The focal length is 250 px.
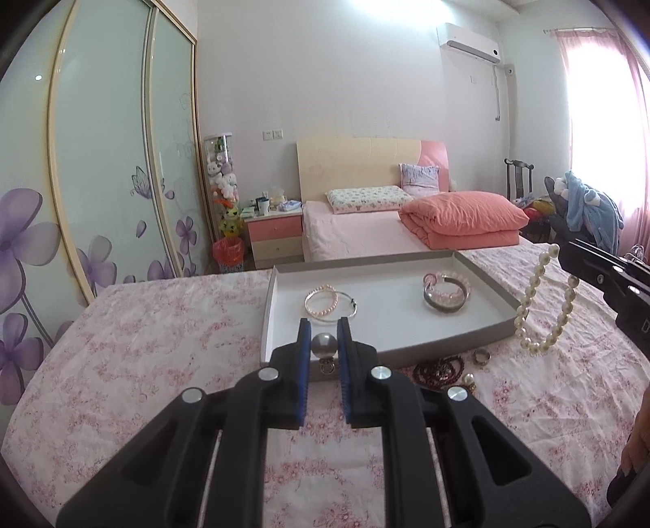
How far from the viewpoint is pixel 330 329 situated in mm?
298

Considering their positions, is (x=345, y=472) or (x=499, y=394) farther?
(x=499, y=394)

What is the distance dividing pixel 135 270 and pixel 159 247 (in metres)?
0.30

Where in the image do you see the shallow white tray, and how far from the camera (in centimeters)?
(284,301), 36.0 centimeters

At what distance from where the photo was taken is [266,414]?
0.198 feet

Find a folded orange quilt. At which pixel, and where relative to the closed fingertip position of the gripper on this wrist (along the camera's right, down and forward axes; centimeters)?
(463, 219), offset (70.7, -26.4, 98.5)

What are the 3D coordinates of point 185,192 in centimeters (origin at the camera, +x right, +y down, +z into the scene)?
(-106.0, -55.7, 164.6)

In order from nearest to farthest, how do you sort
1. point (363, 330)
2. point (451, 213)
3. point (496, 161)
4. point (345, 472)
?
1. point (345, 472)
2. point (363, 330)
3. point (451, 213)
4. point (496, 161)

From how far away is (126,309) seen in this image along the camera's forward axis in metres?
0.35

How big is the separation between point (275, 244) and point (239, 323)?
1.73m

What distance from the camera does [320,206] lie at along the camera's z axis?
6.645ft

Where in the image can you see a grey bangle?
(447, 291)

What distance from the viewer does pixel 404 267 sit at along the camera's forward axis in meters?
0.41

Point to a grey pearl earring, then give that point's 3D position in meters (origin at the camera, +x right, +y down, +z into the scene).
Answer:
[324,345], at (0.000, 0.039, 0.117)

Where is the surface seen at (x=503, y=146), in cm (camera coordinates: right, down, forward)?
(222.1, -146.1, 223.1)

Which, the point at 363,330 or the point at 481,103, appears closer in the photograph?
the point at 363,330

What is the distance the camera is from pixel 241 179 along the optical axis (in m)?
2.08

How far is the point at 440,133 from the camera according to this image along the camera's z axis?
2112 millimetres

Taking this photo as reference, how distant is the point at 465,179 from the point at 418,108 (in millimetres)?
956

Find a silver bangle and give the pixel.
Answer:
(325, 305)

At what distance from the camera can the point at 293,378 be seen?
0.07 m

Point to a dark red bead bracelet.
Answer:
(438, 372)

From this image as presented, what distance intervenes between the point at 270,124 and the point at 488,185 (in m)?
2.52
